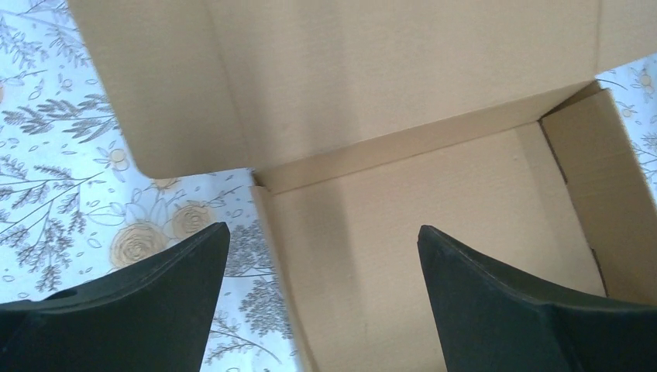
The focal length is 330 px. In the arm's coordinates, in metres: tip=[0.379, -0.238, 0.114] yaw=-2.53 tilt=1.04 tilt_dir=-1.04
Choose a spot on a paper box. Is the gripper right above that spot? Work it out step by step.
Paper box: at (380, 101)
Going straight down, the gripper lands at: (307, 237)
Error right in the image: about 0.038 m
Error up in the image: about 0.081 m
Image right, in the arm's axes = (cos(yaw), sin(yaw)) = (cos(-2.53), sin(-2.53)) = (-0.819, -0.574)
Image up, in the arm's axes = (-sin(yaw), cos(yaw)) = (0.574, -0.819)
Move = error right * image right + error up * image up = 0.038 * (-0.819, -0.574) + 0.081 * (0.574, -0.819) = (0.015, -0.088) m
Goal = tip + move = (0.379, -0.238) + (0.015, -0.088) = (0.394, -0.326) m
Distance to move = sqrt(0.015^2 + (-0.088)^2) = 0.089 m
Lined up (within 0.02 m)? 0.089 >= 0.02, so no
